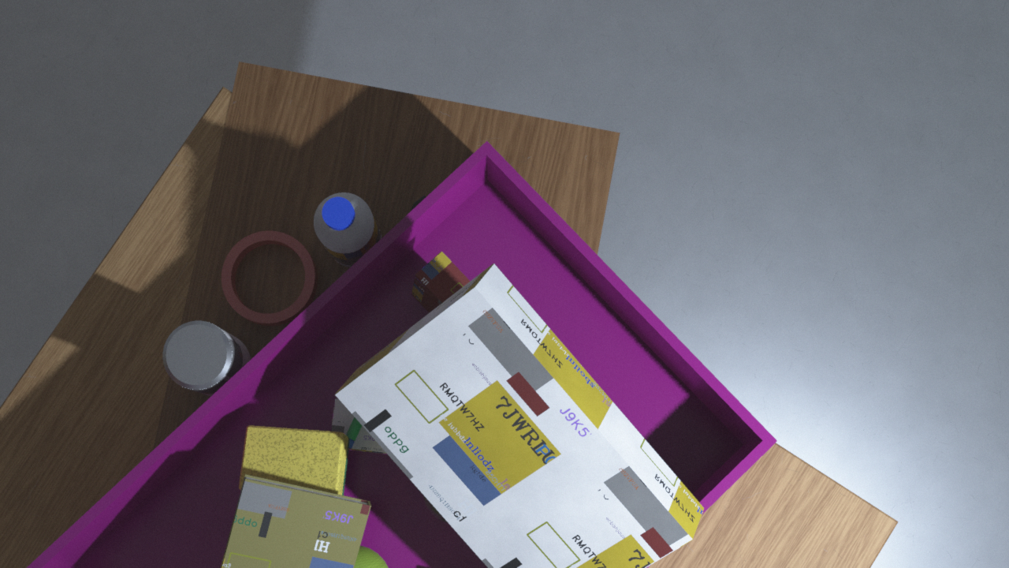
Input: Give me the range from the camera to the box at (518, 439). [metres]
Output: 1.37 m from the camera.
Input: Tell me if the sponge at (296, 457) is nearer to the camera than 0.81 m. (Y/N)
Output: N.
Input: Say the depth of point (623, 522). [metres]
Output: That's 1.37 m.
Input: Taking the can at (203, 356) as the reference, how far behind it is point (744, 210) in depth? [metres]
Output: Just about 0.82 m.
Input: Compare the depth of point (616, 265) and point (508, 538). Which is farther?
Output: Point (616, 265) lies farther out.
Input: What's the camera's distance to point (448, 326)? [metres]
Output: Estimated at 1.35 m.
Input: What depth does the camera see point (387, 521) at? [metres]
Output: 1.55 m, roughly.
